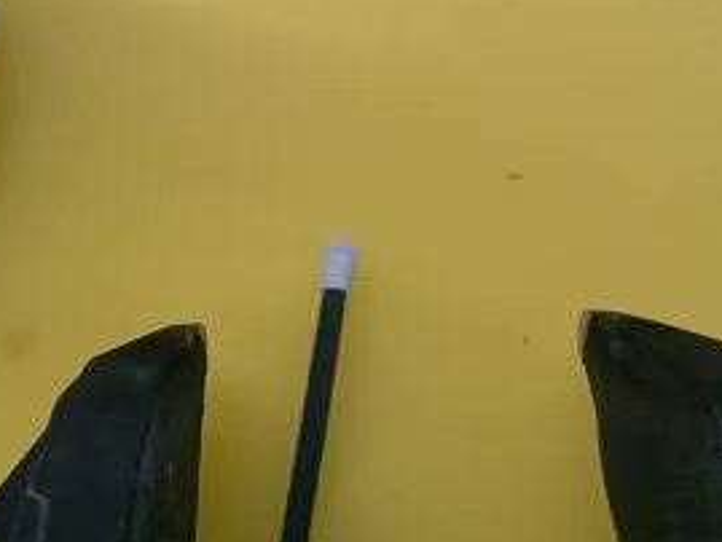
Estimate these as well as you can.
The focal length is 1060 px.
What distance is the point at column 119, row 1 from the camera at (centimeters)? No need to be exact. Roughly 16 cm
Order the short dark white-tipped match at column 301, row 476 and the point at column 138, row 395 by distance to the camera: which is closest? The point at column 138, row 395
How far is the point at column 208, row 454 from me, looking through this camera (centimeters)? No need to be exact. Roughly 11 cm
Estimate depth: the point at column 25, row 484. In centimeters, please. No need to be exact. Roughly 7 cm
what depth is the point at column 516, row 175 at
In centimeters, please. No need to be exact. Roughly 14 cm
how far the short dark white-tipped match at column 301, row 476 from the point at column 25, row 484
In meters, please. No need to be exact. Roughly 0.04 m
